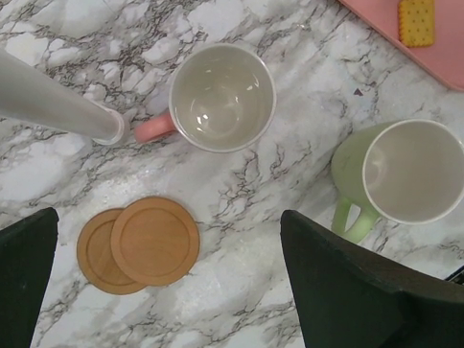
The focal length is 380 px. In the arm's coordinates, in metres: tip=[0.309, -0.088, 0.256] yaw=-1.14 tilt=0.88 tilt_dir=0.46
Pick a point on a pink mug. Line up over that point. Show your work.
Pink mug: at (223, 90)
Spot straight below the gripper: (187, 192)
Error right in the image: about 0.037 m
Error up in the image: about 0.100 m
Image right, in the arm's axes = (cos(yaw), sin(yaw)) = (cos(-1.14), sin(-1.14)) = (0.418, -0.909)
Image up, in the arm's axes = (-sin(yaw), cos(yaw)) = (0.909, 0.418)
Move = error right * image right + error up * image up = 0.037 * (0.418, -0.909) + 0.100 * (0.909, 0.418) = (0.106, 0.008) m
New position = tip + move = (0.309, -0.088) + (0.106, 0.008) = (0.415, -0.080) m
Distance to move = sqrt(0.106^2 + 0.008^2) = 0.106 m
Lined up before the move (within 0.02 m)? 0.106 >= 0.02, so no
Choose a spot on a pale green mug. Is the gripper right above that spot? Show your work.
Pale green mug: at (403, 171)
Spot straight below the gripper: (187, 192)
Error right in the image: about 0.204 m
Error up in the image: about 0.020 m
Image right, in the arm's axes = (cos(yaw), sin(yaw)) = (cos(-1.14), sin(-1.14)) = (0.418, -0.909)
Image up, in the arm's axes = (-sin(yaw), cos(yaw)) = (0.909, 0.418)
Move = error right * image right + error up * image up = 0.204 * (0.418, -0.909) + 0.020 * (0.909, 0.418) = (0.103, -0.177) m
New position = tip + move = (0.309, -0.088) + (0.103, -0.177) = (0.412, -0.265) m
Distance to move = sqrt(0.103^2 + (-0.177)^2) = 0.205 m
Lined up (within 0.02 m)? 0.205 >= 0.02, so no
